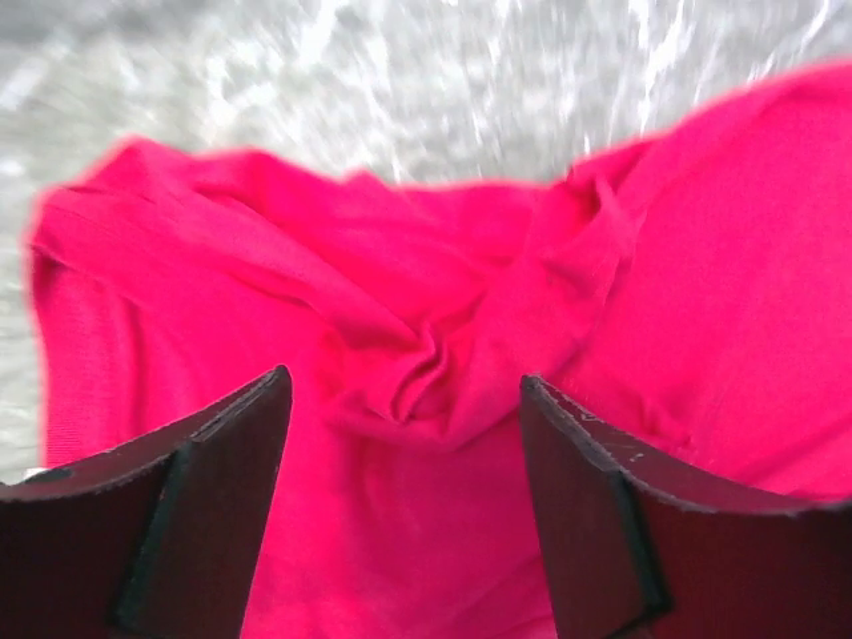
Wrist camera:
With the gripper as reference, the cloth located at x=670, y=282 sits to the right.
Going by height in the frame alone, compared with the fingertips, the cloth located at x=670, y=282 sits higher.
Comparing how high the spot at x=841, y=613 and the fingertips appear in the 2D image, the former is lower.
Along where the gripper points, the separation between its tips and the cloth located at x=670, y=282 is 8.1 cm.
